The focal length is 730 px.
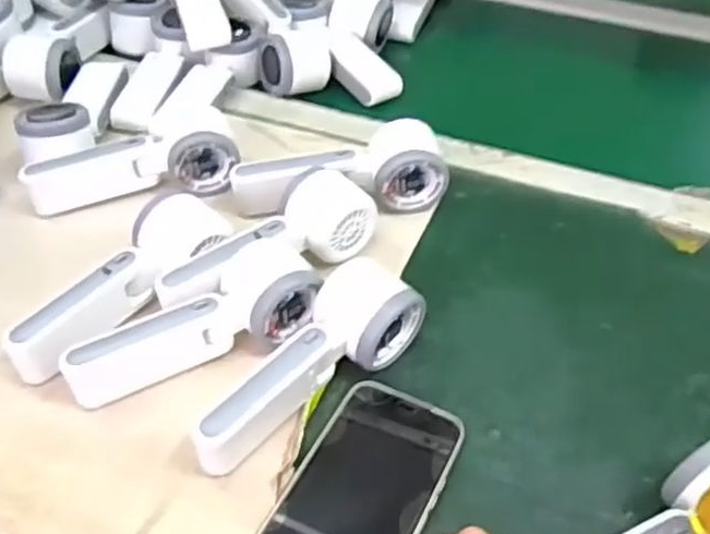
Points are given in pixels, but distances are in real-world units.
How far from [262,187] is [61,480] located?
24.8 centimetres

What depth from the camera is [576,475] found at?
0.431 meters

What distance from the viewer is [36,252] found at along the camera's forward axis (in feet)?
1.895

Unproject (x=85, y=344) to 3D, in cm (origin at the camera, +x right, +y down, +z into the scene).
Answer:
(-16.3, 4.7, 44.4)

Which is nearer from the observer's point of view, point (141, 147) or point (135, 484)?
point (135, 484)

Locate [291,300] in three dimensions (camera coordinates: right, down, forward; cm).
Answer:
(-4.1, 2.2, 48.0)

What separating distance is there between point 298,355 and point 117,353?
112 mm

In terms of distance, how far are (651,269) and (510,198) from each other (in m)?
0.126

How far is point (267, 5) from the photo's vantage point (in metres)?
0.732

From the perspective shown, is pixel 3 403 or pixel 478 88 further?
pixel 478 88

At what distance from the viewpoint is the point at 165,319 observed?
463 mm

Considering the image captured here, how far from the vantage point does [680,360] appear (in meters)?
0.492

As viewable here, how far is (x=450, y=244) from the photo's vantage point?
0.584m

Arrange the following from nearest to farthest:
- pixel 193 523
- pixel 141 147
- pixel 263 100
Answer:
pixel 193 523
pixel 141 147
pixel 263 100

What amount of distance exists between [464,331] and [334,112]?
28.6cm

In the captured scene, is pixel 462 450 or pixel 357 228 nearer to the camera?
pixel 462 450

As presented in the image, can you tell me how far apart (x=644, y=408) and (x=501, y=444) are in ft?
0.311

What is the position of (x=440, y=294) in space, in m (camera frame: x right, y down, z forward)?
(0.063, 0.021, 0.547)

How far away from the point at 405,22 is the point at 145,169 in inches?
14.12

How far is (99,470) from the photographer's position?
0.432 meters

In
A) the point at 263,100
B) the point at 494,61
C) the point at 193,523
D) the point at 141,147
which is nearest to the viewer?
the point at 193,523

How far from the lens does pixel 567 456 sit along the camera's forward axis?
44.0 cm

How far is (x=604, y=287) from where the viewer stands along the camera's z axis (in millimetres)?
536
